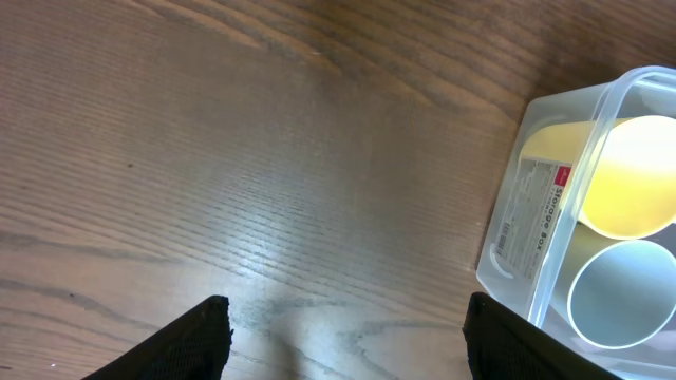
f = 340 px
whats the distance to the grey-white cup @ (614, 299) from the gripper fingers
Answer in a sentence.
The distance from the fingertips to the grey-white cup @ (614, 299) is 0.259 m.
How far must I push the gripper forward so the fingertips line up with the container @ (539, 214)? Answer in a sentence.
Moving straight along its axis, the tool tip reaches the level of the container @ (539, 214) after 0.123 m.
In image terms, is the container @ (539, 214) left of the end effector? Answer yes or no.
no
